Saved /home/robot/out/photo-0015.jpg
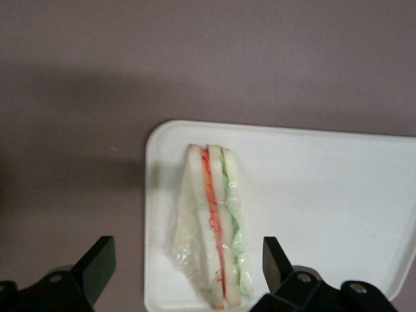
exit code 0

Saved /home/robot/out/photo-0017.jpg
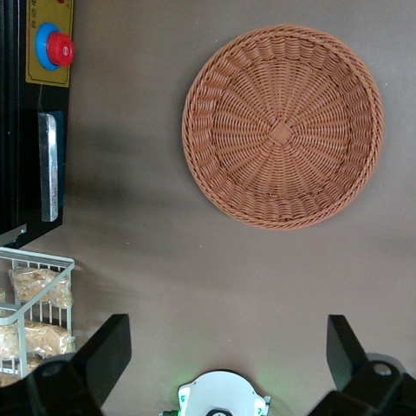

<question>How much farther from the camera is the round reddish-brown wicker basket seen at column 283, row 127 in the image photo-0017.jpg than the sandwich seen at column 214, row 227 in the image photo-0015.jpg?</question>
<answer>29.4cm</answer>
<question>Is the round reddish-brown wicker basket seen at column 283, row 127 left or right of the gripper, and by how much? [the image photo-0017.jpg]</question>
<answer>5.8cm right</answer>
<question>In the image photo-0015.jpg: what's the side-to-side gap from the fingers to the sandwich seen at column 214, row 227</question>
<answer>1.7cm right</answer>
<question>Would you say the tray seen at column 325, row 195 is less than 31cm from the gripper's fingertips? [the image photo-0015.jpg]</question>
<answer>yes</answer>
